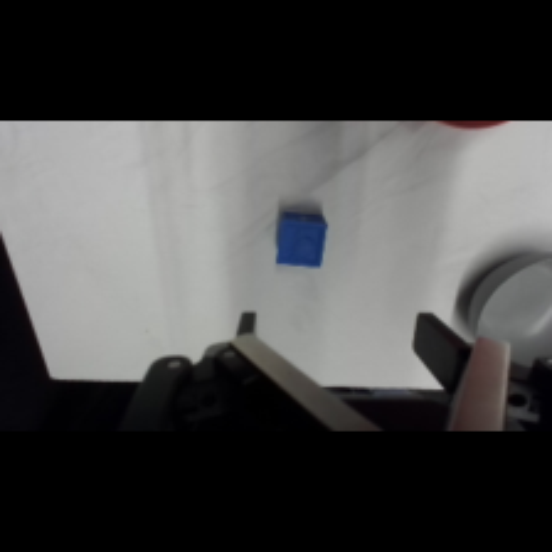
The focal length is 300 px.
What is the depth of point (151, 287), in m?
0.448
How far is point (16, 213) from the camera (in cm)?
41.3
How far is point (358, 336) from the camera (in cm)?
46.5
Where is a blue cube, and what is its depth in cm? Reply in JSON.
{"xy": [301, 237], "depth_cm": 36.1}
